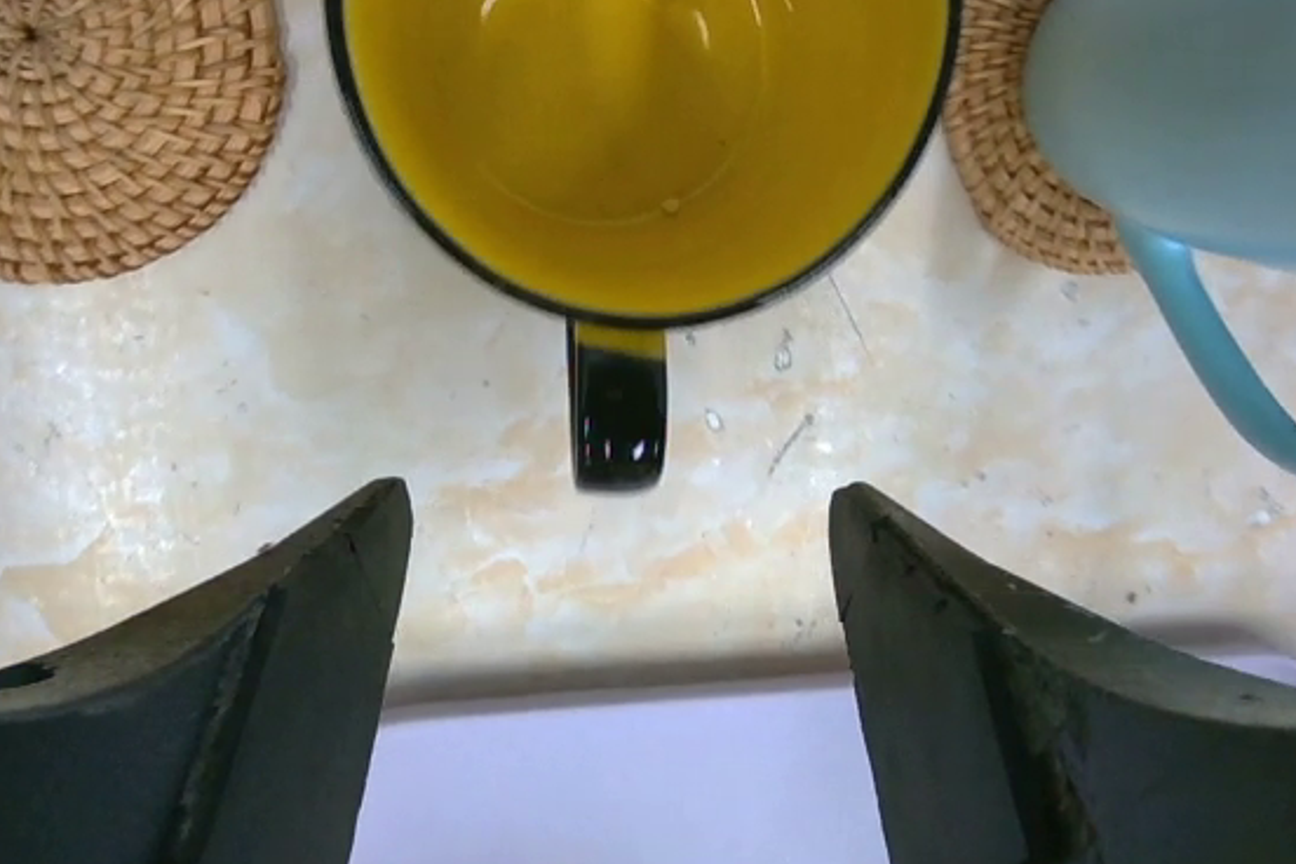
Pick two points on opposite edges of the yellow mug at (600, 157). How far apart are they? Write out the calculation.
True span ≈ 7.7 cm
Opposite edges: (372, 157), (916, 157)
Span in pixels = 916 - 372 = 544 px
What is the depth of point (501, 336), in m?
0.228
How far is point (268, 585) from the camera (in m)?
0.100
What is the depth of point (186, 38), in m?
0.199
